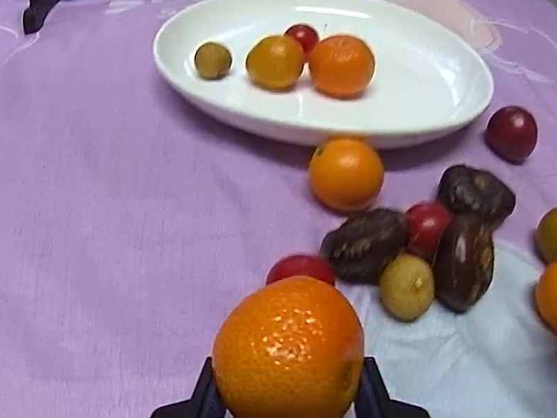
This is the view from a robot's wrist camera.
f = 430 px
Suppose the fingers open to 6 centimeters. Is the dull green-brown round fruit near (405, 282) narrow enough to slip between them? yes
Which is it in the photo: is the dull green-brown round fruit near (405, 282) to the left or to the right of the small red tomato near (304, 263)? right
